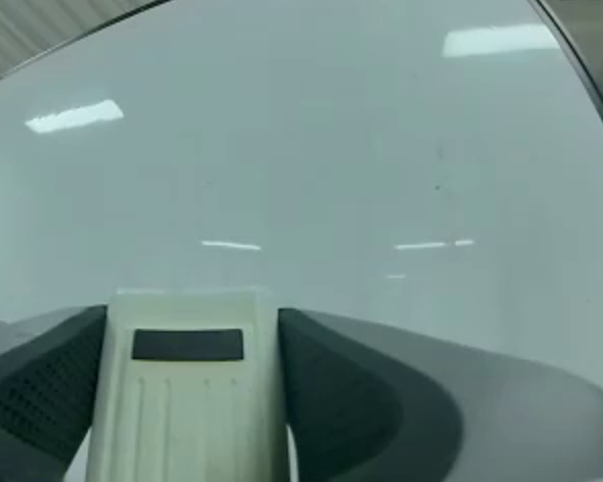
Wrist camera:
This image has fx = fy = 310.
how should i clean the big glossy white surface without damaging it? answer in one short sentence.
wipe it gently with a soft cloth so you don't scratch the shiny finish.
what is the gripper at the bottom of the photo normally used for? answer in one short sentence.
it's used for grasping and holding objects.
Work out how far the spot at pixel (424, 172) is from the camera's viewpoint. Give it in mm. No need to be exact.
220 mm
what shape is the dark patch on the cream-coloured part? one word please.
rectangle
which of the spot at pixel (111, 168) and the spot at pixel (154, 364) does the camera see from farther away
the spot at pixel (111, 168)
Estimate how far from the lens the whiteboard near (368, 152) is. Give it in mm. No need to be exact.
231 mm
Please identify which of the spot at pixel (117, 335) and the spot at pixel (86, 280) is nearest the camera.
the spot at pixel (117, 335)
